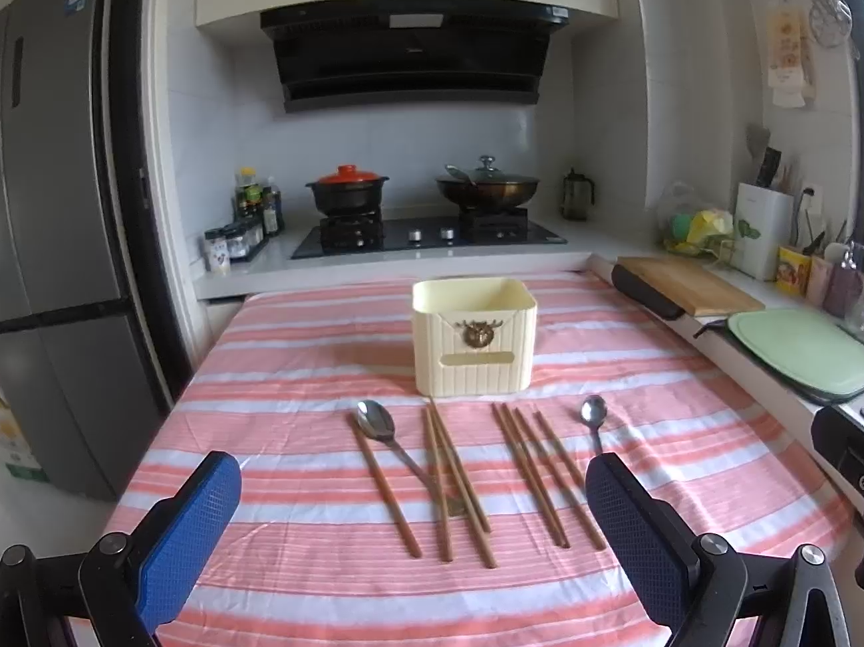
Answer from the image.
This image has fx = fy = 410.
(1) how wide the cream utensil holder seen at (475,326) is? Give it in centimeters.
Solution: 15.6 cm
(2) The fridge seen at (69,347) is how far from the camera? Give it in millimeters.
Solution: 900 mm
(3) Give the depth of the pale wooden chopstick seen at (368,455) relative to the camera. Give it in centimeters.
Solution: 44.9 cm
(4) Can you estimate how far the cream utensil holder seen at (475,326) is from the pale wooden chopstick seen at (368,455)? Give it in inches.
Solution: 7.9 in
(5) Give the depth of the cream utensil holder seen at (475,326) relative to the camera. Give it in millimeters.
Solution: 500 mm
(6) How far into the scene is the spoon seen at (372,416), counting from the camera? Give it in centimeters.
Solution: 49.0 cm
